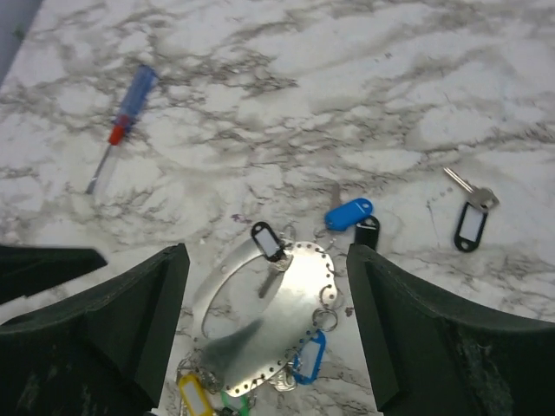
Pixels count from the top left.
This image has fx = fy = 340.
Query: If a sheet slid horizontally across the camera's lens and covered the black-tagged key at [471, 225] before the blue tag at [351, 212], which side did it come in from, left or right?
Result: right
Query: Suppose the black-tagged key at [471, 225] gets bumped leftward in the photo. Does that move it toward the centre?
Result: yes
